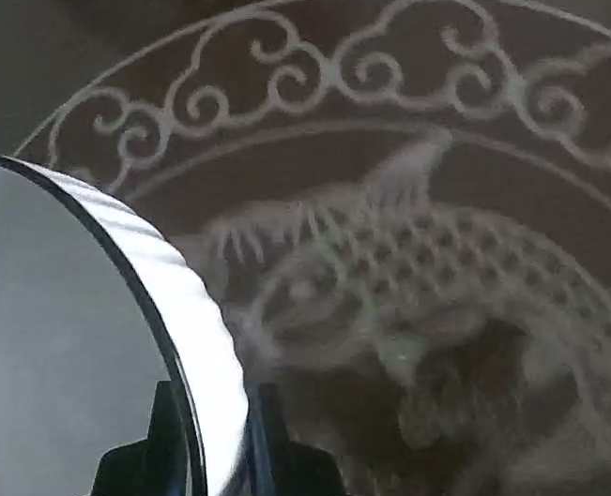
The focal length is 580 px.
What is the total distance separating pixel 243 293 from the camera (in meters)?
0.177

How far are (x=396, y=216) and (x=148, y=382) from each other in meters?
0.086

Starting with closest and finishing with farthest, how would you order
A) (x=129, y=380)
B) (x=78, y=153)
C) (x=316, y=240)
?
(x=129, y=380), (x=316, y=240), (x=78, y=153)

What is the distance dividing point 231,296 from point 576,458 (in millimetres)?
115

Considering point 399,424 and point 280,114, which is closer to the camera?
point 399,424

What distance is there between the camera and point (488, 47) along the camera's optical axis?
0.169 metres

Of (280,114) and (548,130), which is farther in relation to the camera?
(280,114)

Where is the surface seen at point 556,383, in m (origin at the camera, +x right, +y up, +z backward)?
(0.072, -0.037, -0.150)

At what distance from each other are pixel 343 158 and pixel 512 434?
9.5 centimetres

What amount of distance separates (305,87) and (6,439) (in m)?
0.139

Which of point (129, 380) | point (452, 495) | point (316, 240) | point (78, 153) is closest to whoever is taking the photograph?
point (129, 380)

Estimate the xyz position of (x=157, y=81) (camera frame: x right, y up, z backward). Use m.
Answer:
(-0.052, 0.060, -0.197)

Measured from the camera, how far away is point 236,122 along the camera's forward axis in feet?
0.611

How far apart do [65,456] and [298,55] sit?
141 mm

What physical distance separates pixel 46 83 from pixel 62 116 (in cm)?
2.0

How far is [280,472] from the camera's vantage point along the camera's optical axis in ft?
0.295

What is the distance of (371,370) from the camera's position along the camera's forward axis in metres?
0.163

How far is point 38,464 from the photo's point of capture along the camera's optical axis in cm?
13.2

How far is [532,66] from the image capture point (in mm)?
165

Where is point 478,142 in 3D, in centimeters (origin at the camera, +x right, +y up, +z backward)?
(5.2, 3.1, -16.6)

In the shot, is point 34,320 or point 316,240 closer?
point 34,320

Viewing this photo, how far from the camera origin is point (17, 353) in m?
0.134

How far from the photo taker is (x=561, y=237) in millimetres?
156
